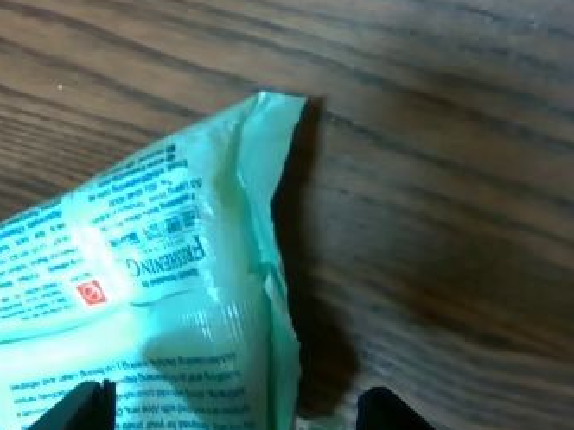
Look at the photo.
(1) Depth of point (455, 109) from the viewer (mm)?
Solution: 108 millimetres.
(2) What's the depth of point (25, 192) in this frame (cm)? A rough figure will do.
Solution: The depth is 13 centimetres.
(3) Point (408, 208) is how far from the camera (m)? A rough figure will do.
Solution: That's 0.11 metres.
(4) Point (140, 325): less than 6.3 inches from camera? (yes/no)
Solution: yes
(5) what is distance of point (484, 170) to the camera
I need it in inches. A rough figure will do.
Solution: 4 inches, roughly.
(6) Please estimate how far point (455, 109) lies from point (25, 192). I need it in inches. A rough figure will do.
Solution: Around 4 inches, point to point.
